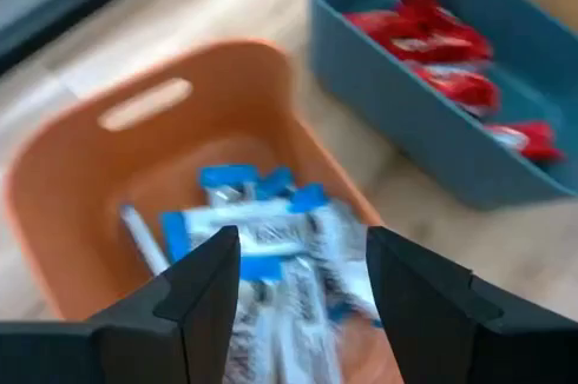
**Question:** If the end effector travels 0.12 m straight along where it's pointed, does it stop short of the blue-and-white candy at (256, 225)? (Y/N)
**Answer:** N

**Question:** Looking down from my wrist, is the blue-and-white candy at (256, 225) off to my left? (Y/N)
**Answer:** Y

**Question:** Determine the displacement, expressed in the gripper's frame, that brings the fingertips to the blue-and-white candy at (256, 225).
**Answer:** left 0.018 m / down 0.040 m / forward 0.088 m

